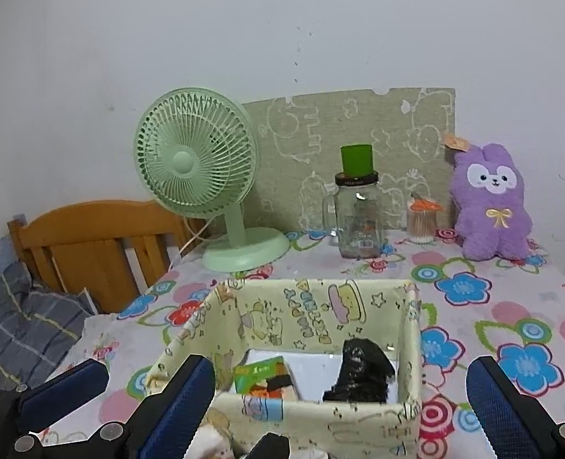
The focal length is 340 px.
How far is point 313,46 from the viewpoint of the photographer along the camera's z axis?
0.597 metres

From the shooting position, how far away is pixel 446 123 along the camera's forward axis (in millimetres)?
571

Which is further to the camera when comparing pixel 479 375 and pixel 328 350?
pixel 328 350

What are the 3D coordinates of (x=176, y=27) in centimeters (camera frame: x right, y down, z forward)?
(-25.5, -45.5, 65.5)

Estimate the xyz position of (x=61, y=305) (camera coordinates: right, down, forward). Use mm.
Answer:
(-697, 208, 892)

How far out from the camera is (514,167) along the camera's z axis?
0.502 meters

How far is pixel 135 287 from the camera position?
95.5 cm

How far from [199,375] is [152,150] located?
490mm

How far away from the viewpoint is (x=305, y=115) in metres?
0.653

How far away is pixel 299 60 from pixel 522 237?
51.9 centimetres

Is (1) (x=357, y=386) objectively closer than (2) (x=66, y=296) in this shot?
Yes

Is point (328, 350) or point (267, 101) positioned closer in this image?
point (328, 350)

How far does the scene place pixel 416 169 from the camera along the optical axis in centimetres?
62.2

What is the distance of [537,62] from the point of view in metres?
0.463

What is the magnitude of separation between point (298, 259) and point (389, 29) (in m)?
0.462

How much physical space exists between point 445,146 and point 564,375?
1.537 feet

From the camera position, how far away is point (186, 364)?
0.345ft

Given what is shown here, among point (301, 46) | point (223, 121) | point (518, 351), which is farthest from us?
point (301, 46)

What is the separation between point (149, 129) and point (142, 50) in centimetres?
35.2

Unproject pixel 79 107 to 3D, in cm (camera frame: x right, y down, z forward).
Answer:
(-58.1, -35.0, 80.6)

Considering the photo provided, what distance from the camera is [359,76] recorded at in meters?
0.594

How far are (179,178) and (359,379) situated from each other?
1.291 ft

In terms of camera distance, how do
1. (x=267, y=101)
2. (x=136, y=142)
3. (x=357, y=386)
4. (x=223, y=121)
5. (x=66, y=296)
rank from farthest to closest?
(x=66, y=296), (x=267, y=101), (x=136, y=142), (x=223, y=121), (x=357, y=386)
